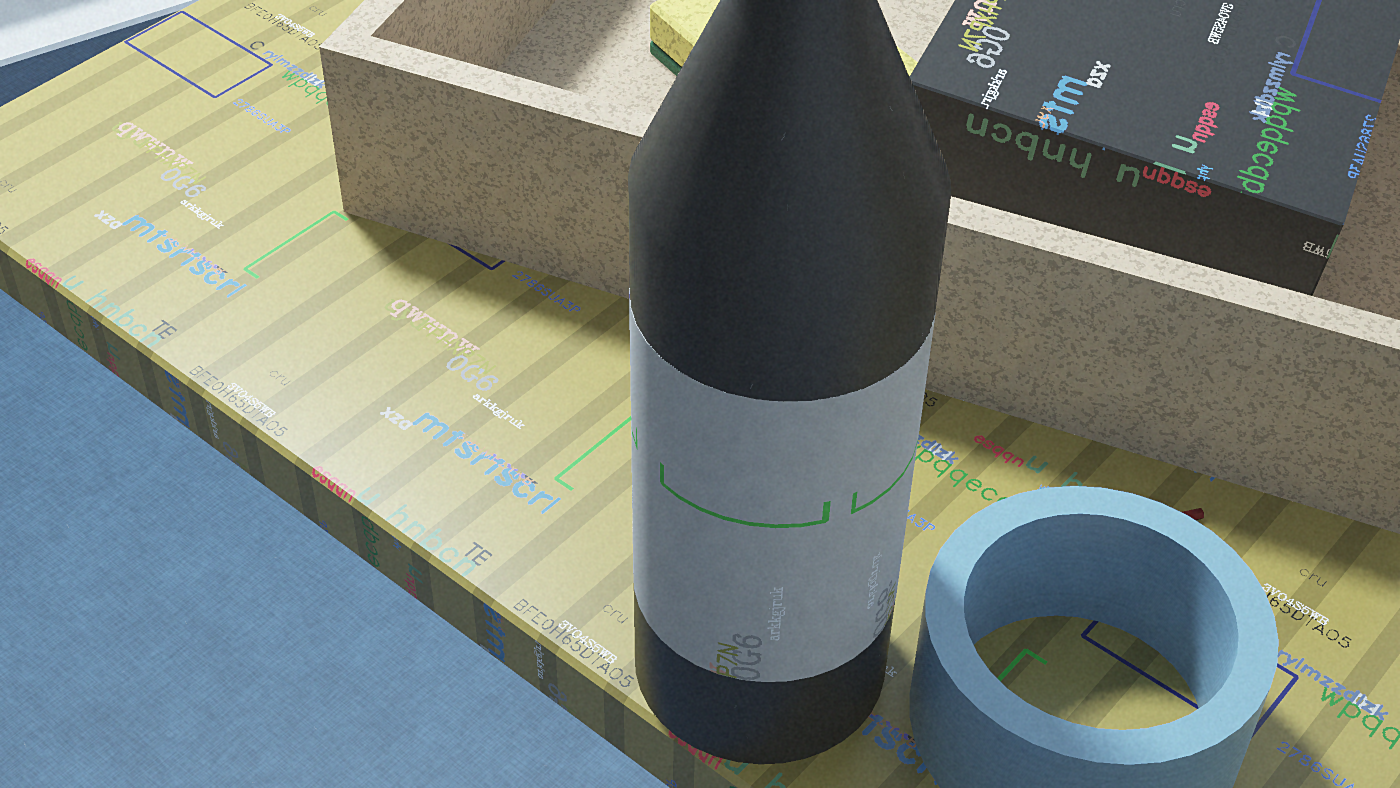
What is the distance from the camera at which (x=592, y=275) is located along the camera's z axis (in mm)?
702

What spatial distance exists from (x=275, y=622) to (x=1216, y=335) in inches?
51.51

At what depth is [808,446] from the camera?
1.534ft

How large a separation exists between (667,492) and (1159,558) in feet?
0.533

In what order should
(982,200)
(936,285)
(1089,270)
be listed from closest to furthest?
(936,285) → (1089,270) → (982,200)

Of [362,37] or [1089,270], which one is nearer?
[1089,270]

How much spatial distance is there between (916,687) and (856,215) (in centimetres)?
18.5

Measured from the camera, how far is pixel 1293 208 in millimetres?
650

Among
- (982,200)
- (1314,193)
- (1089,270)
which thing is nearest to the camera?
(1089,270)

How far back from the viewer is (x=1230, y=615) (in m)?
0.547

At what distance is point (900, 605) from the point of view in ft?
1.985

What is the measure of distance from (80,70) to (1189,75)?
17.28 inches

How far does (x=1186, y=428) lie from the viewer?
636mm

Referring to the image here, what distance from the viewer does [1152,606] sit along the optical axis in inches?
23.02

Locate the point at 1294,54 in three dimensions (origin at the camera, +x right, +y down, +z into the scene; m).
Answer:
(0.217, -0.124, 0.709)

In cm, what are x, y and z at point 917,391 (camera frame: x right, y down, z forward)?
(5.4, -0.1, 48.3)

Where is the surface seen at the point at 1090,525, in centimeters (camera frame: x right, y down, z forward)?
(11.5, 3.9, 57.2)

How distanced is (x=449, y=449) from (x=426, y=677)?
1.119 metres

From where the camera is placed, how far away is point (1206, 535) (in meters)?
0.564

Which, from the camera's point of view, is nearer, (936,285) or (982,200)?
(936,285)

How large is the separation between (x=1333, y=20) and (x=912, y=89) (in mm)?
351

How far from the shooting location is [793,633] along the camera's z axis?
52.0 cm
